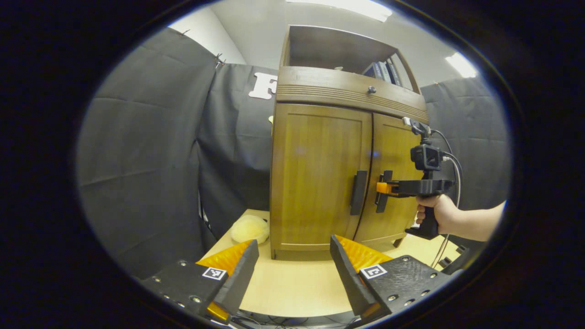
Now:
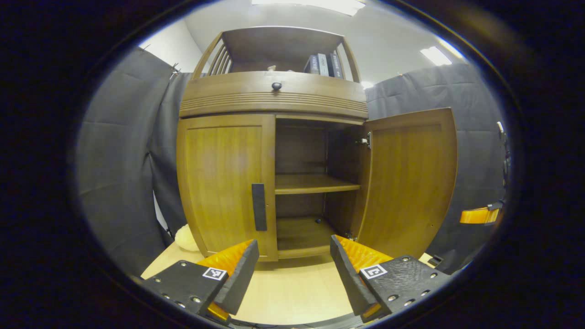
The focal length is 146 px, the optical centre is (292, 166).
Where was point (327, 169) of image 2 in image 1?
hidden
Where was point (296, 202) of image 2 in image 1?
hidden
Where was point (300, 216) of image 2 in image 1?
hidden
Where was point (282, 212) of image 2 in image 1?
hidden
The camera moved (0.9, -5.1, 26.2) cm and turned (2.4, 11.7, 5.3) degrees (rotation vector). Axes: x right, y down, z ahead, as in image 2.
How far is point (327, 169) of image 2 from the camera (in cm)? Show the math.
In image 1: hidden, so can't triangulate
Depth ≈ 76.4 cm
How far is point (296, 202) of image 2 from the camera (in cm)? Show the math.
In image 1: hidden, so can't triangulate
Depth ≈ 79.3 cm
